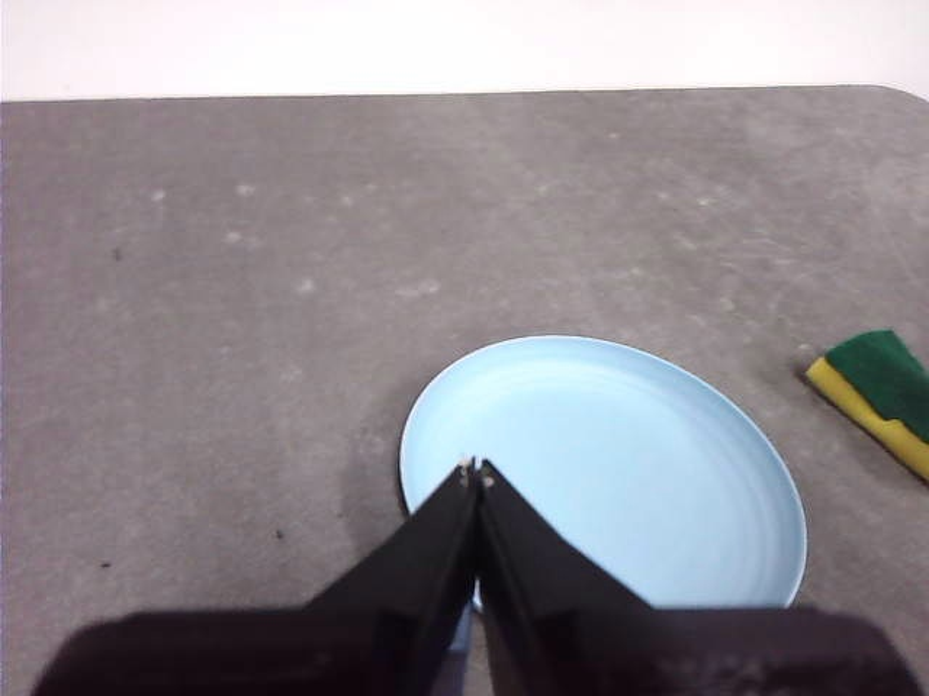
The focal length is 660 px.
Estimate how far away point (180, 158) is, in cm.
58.4
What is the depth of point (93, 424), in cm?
35.0
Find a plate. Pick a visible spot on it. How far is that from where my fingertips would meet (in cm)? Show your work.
Where the fingertips would meet: at (475, 482), depth: about 13.3 cm
Plate: at (636, 460), depth: about 37.4 cm
Ahead = object depth - fingertip depth = 37.4 - 13.3 = 24.1 cm
Right of the fingertips: about 9.1 cm
Down from the fingertips: about 3.6 cm
Total distance = sqrt(ahead^2 + right^2 + down^2) = sqrt(24.1^2 + 9.1^2 + 3.6^2) = 26.0 cm
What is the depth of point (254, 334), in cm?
42.0
